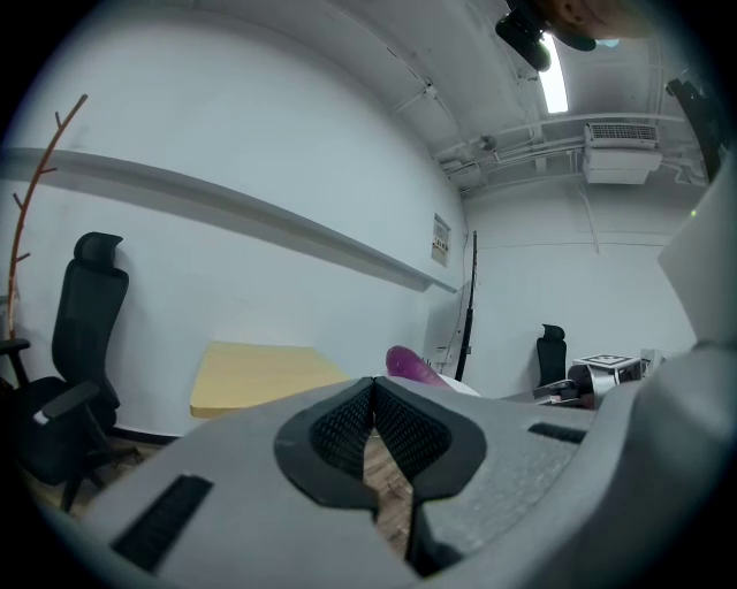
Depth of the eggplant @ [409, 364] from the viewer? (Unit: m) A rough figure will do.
Approximately 0.20 meters.
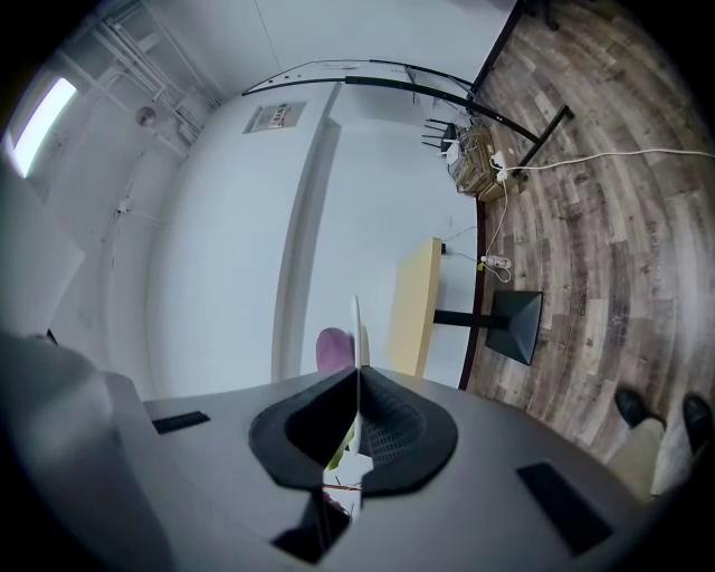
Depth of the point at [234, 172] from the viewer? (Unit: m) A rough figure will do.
Approximately 1.03 meters.
